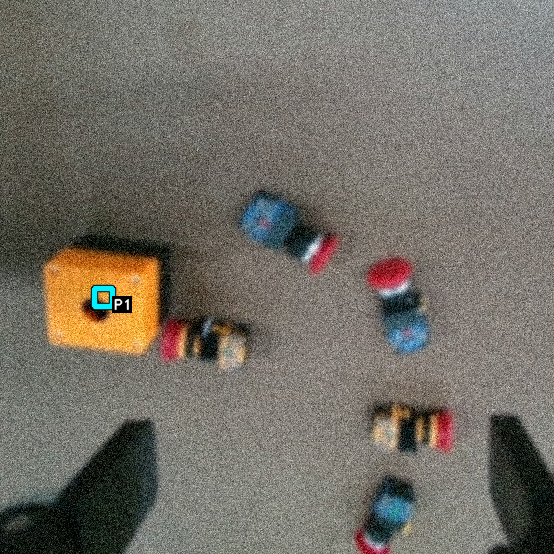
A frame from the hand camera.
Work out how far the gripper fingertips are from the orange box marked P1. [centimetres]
approximately 34.1 centimetres
